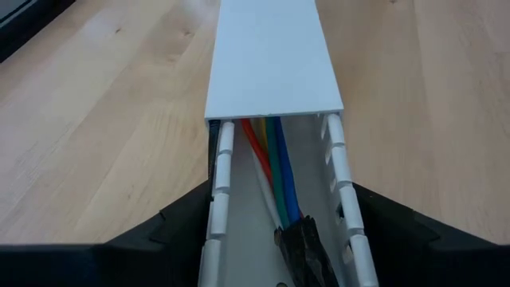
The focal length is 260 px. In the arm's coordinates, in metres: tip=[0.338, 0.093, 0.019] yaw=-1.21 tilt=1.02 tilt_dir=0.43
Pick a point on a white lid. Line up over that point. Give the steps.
White lid: at (271, 55)
Where the gripper would land: (280, 191)
Offset right in the image: about 0.000 m
Offset up in the image: about 0.046 m
Image right, in the arm's axes = (cos(yaw), sin(yaw)) = (cos(-1.21), sin(-1.21)) = (0.353, -0.936)
Image up, in the arm's axes = (-sin(yaw), cos(yaw)) = (0.936, 0.353)
Move = offset right * image right + offset up * image up = 0.000 * (0.353, -0.936) + 0.046 * (0.936, 0.353) = (0.043, 0.016) m
New position = tip + move = (0.338, 0.093) + (0.043, 0.016) = (0.381, 0.109) m
Length of the move = sqrt(0.043^2 + 0.016^2) = 0.046 m
Lined up before moving (within 0.02 m)? 0.046 >= 0.02, so no
